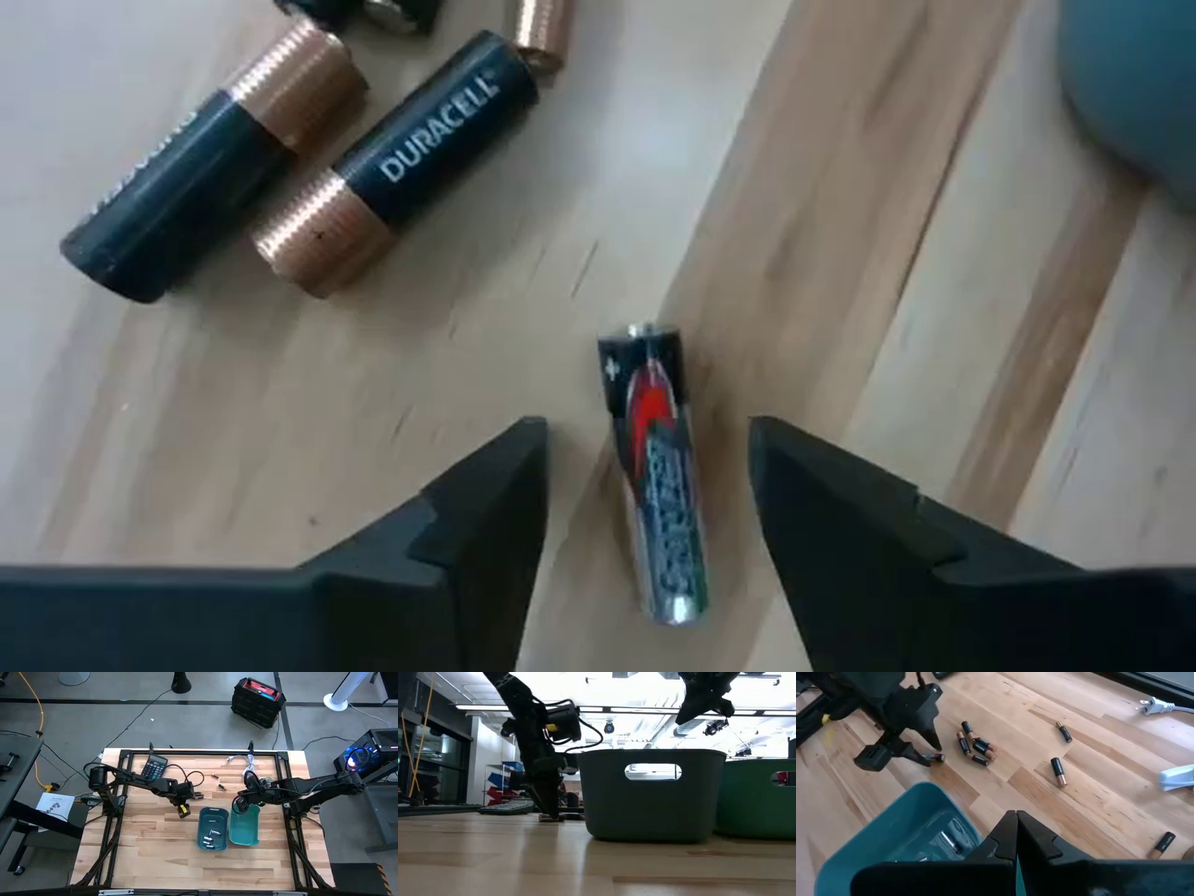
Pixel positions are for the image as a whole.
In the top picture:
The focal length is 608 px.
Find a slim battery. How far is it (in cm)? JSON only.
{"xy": [654, 467], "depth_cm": 8.6}
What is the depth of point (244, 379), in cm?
8.3
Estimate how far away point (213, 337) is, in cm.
8.2
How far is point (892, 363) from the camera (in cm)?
9.9
